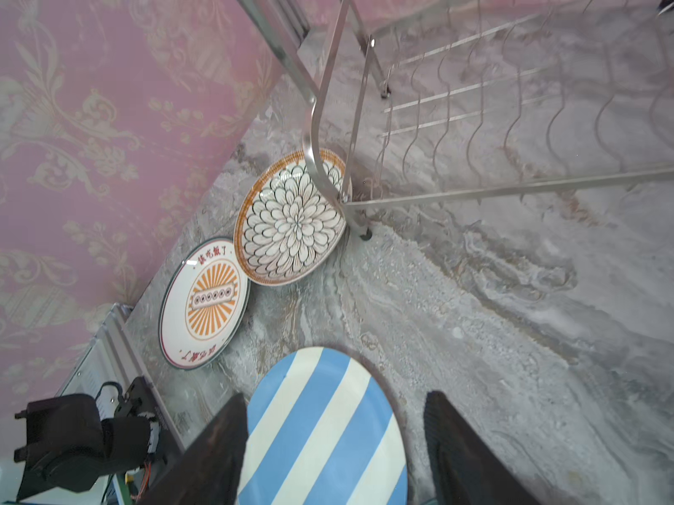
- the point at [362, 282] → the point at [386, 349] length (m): 0.080
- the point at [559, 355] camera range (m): 0.243
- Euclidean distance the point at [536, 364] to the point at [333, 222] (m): 0.264
